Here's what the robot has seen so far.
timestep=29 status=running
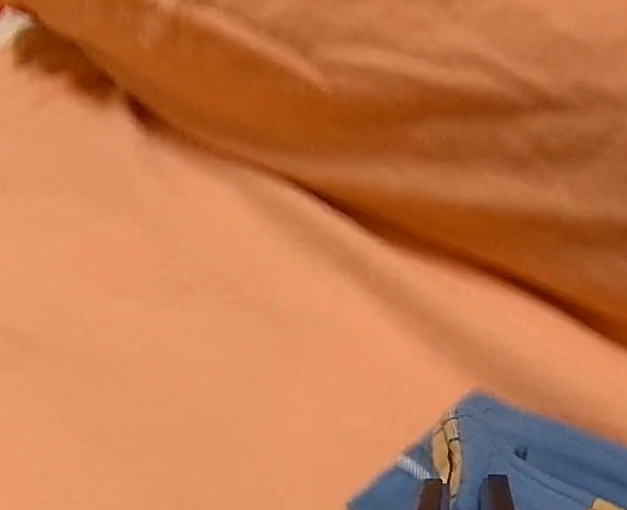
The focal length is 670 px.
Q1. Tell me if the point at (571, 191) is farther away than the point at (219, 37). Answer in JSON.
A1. {"result": false}

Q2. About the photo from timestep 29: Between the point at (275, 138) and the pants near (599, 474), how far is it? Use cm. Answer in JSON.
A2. {"result_cm": 17.4}

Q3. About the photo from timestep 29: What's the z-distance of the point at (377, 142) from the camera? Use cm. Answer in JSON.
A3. {"result_cm": 22.4}

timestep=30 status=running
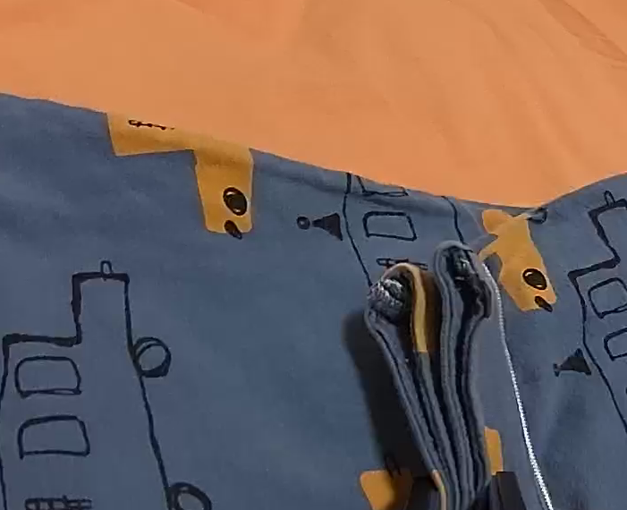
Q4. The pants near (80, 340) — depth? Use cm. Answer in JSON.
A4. {"result_cm": 16.2}

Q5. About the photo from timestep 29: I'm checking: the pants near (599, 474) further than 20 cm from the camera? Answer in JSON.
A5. {"result": false}

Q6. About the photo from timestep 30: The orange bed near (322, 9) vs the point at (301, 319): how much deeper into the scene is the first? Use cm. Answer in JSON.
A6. {"result_cm": 12.3}

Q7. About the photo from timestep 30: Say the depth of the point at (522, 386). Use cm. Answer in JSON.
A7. {"result_cm": 17.5}

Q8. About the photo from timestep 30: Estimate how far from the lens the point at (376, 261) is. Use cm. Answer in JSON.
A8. {"result_cm": 20.5}

